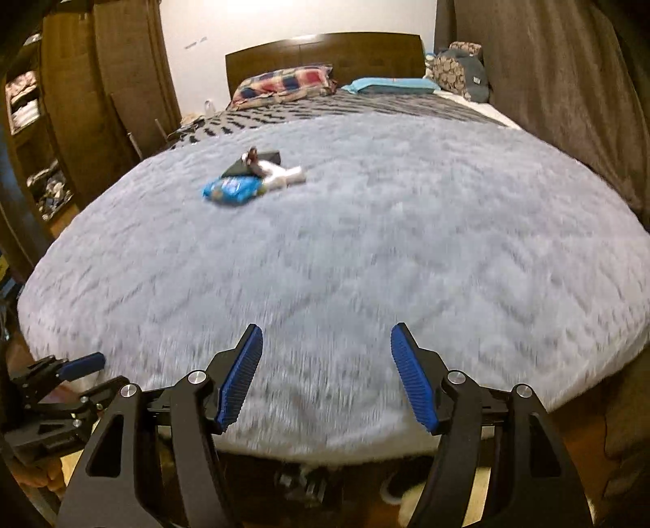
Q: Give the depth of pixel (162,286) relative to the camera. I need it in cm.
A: 20.3 cm
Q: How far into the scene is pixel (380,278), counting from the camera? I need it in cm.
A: 17.4 cm
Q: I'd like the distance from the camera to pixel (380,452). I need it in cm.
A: 10.3 cm
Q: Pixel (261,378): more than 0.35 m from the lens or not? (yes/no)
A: no
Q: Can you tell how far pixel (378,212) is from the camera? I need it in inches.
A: 9.0 in
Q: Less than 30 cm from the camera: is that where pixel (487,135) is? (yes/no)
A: no
